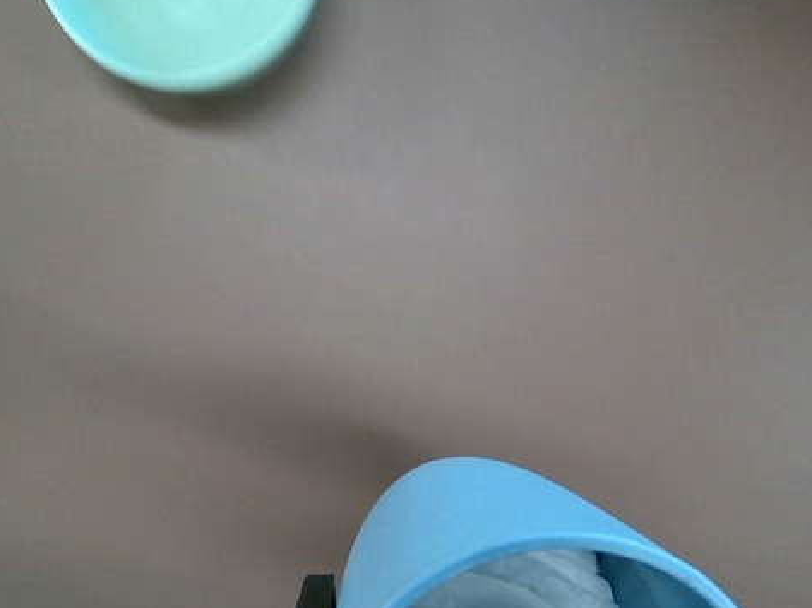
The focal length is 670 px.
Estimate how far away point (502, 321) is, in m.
0.385
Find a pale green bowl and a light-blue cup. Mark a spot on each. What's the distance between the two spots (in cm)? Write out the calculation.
Pale green bowl: pixel (175, 5), depth ≈ 34.7 cm
Light-blue cup: pixel (489, 509), depth ≈ 13.2 cm
Offset in the image plane ≈ 25.4 cm
Depth offset = 34.7 − 13.2 = 21.5 cm
Straight-line distance = √(offset in the image plane² + depth offset²) = √(25.4² + 21.5²) = 33.3 cm
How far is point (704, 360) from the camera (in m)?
0.391
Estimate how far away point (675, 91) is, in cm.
37.3
